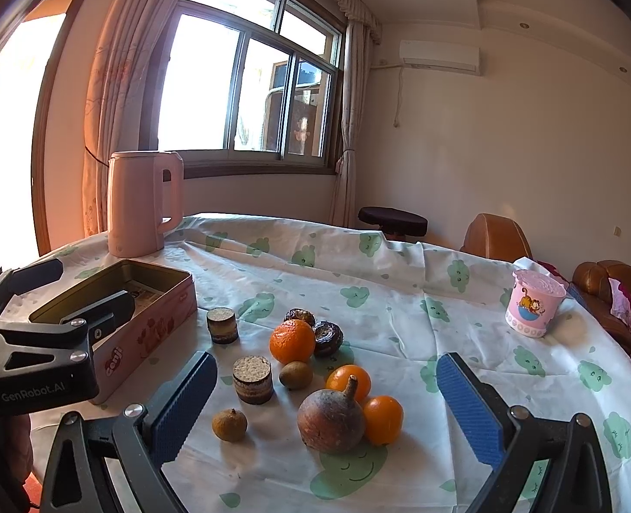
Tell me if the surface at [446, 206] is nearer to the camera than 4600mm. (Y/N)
Y
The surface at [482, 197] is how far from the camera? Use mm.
I'd say 2038mm.
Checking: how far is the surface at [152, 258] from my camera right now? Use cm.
Depth: 45.8cm.
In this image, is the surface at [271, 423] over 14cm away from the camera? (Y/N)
Y
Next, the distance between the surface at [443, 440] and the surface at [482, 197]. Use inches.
I'd say 96.5in.
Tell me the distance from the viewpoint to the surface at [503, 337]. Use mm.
Estimated at 305mm.
